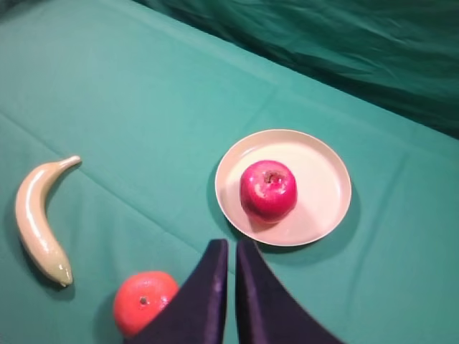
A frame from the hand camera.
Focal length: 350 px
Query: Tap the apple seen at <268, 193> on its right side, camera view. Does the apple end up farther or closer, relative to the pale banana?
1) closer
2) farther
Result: 1) closer
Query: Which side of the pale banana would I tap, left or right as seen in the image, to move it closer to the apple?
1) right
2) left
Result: 2) left
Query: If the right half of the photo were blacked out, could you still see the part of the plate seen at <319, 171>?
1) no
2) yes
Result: 1) no
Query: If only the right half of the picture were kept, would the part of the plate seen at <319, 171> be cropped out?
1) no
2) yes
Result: 1) no
